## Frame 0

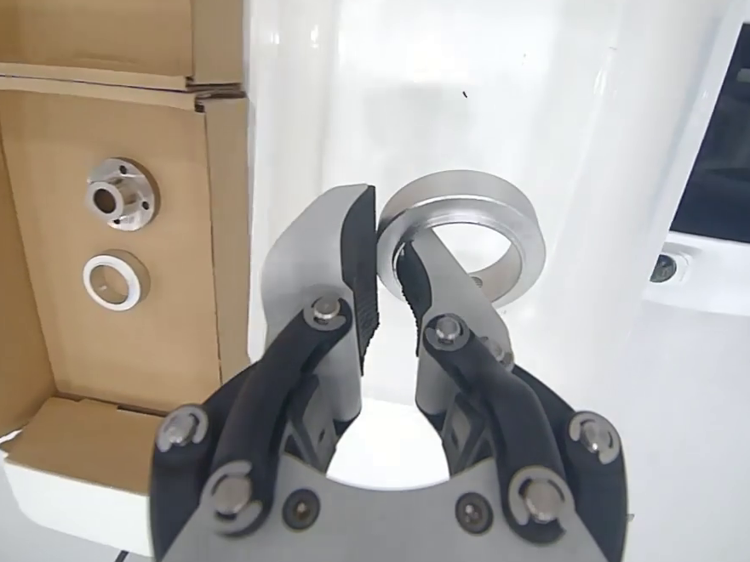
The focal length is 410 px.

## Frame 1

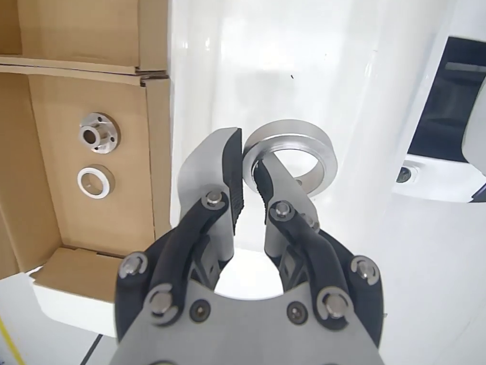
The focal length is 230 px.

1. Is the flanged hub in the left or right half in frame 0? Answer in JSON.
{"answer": "left"}
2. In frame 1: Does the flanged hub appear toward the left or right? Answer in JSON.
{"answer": "left"}
